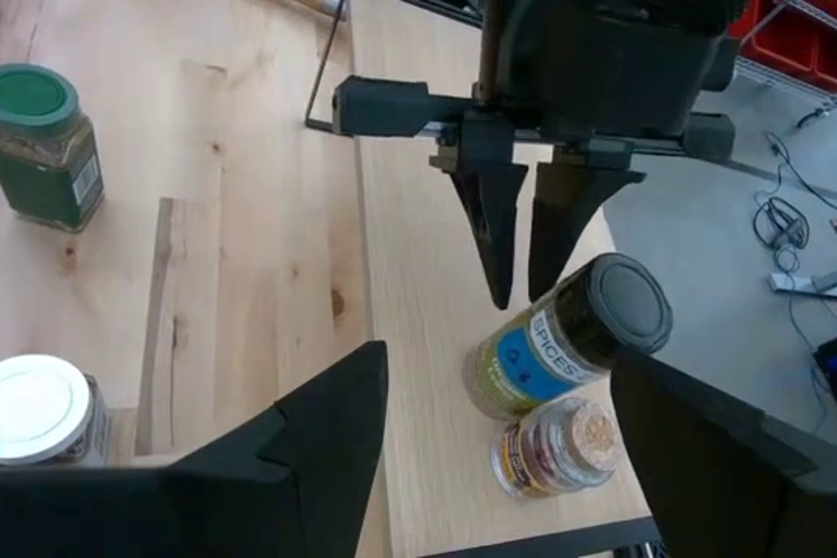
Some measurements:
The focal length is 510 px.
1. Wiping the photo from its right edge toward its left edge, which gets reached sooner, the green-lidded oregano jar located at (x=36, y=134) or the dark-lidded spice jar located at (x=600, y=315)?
The dark-lidded spice jar.
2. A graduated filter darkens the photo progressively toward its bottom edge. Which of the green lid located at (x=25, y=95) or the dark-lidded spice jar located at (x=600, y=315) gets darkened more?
The dark-lidded spice jar.
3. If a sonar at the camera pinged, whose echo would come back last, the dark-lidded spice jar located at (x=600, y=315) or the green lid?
The green lid.
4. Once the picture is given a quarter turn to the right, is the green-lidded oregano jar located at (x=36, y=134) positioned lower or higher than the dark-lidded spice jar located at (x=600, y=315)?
Higher.
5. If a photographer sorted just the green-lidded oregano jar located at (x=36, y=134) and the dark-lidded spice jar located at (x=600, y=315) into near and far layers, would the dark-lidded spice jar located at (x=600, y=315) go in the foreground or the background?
The foreground.
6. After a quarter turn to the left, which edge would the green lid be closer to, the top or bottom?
Bottom.
